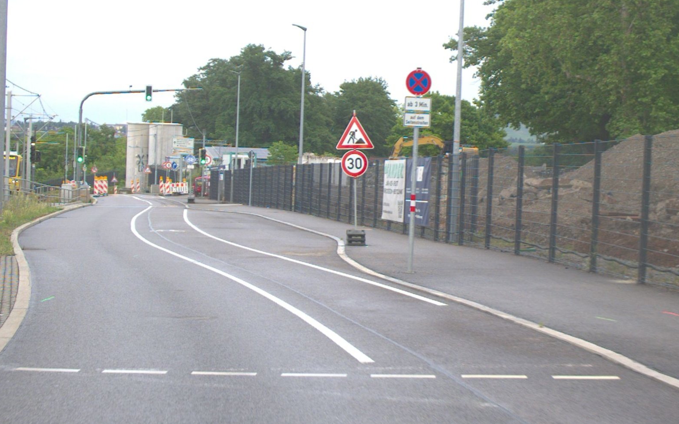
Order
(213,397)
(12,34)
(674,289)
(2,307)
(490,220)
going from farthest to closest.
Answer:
(12,34)
(490,220)
(674,289)
(2,307)
(213,397)

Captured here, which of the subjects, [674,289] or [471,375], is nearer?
[471,375]

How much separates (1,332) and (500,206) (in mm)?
18181

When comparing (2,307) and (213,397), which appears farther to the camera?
(2,307)

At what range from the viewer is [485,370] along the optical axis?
38.6ft

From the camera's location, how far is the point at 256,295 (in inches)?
744

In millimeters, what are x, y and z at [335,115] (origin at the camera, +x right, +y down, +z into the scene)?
(-87, -2141, 33040)

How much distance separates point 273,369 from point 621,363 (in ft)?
9.37

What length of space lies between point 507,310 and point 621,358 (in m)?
4.28

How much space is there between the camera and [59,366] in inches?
462

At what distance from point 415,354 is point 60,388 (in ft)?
10.9

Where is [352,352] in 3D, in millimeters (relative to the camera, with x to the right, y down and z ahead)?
(115, 1212, 12870)

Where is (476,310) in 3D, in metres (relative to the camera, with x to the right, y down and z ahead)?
(1.56, 1.12, 16.92)

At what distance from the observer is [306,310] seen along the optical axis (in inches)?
670

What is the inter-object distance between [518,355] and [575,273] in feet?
34.8

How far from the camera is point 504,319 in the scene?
52.1 feet

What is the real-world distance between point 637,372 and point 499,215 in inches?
760

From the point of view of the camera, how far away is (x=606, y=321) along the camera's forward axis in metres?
15.4

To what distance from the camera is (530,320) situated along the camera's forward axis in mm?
15346

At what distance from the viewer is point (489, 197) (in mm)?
32017

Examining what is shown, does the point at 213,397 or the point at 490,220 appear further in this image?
the point at 490,220

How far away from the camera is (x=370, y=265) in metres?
24.9

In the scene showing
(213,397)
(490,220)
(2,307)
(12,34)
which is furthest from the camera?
(12,34)
